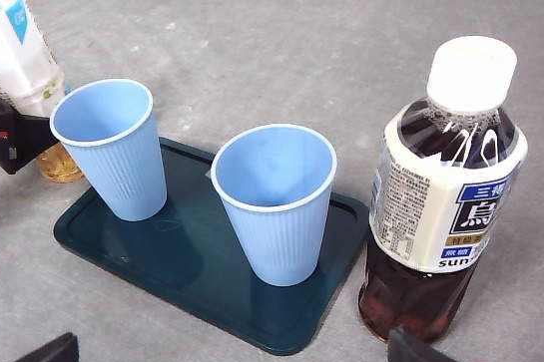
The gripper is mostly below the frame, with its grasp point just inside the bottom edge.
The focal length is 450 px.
Before approaching the label at (434, 209), how far must I move horizontally and vertically to be lined up?
A: 9.2 cm to the left / 0.9 cm up
B: 9.2 cm to the right / 0.9 cm up
-> B
Do the fingers need to come up or go down in the wrist cam's view to aim at the dark tea bottle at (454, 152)?
A: up
B: down
-> A
In gripper-forward terms, how far away is the cup at (272, 172) from the tips?
A: 23.4 cm
B: 51.3 cm
-> A
The dark tea bottle sideways from the fingers: how far?
A: 9.3 cm to the right
B: 9.3 cm to the left
-> A
I need the distance from the fingertips to the tray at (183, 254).
A: 27.1 cm
B: 6.2 cm
C: 13.0 cm
-> A
Where does the cup at (272, 172) sit laterally compared with the fingertips?
A: 3.0 cm to the right
B: 3.0 cm to the left
-> A
Compute the distance along the gripper's forward axis from the finger tips to the label at (434, 209).
A: 4.5 cm
B: 9.4 cm
-> B
